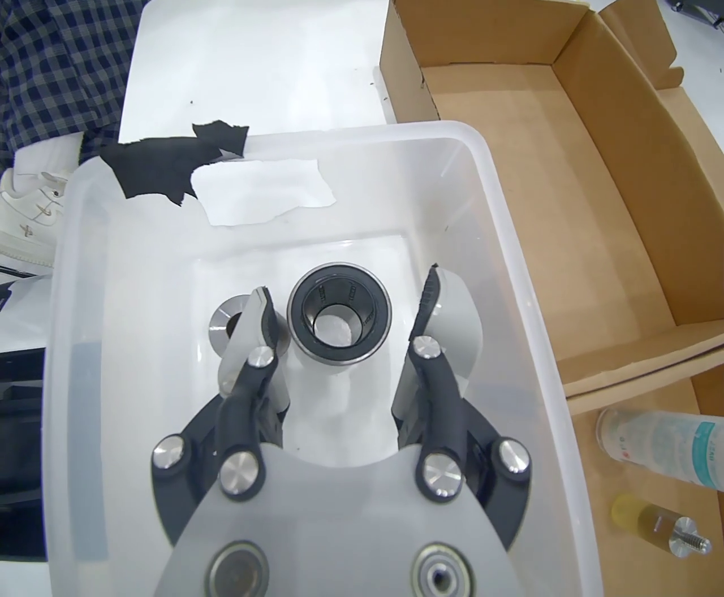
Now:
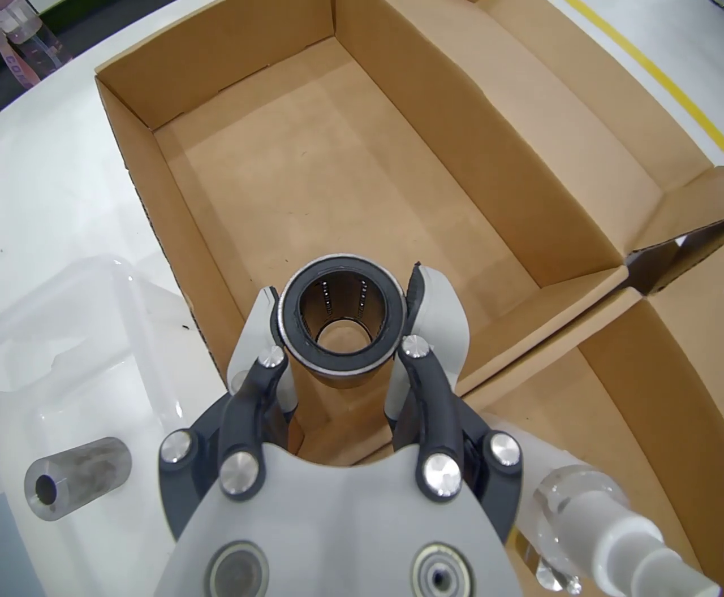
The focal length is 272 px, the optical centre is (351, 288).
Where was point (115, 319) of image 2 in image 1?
[370, 199]
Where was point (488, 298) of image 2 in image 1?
[640, 317]
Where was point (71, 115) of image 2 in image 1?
[299, 19]
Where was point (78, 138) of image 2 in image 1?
[304, 42]
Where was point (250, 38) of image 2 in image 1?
[504, 34]
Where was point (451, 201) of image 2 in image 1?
[624, 230]
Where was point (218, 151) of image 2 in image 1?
[441, 108]
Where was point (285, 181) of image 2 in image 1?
[496, 157]
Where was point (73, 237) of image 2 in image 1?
[282, 121]
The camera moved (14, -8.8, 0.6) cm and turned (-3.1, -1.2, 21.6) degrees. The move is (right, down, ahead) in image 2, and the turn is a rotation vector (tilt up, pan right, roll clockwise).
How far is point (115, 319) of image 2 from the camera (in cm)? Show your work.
Same point in image 1: (370, 199)
Lens distortion: too large to triangulate
Depth by eye ≈ 16.5 cm
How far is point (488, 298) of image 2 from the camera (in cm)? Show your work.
Same point in image 1: (640, 317)
Lens distortion: too large to triangulate
Depth by eye ≈ 19.8 cm
